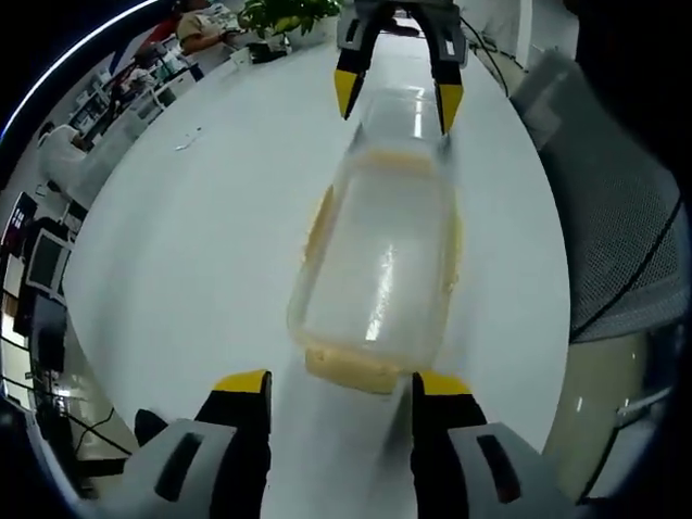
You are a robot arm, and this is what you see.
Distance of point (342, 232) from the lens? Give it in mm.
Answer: 187 mm
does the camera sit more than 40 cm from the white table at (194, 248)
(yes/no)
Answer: No
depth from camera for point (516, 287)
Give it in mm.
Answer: 146 mm
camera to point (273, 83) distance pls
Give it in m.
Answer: 0.378 m
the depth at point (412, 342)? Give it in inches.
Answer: 5.7 in
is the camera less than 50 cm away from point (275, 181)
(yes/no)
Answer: Yes
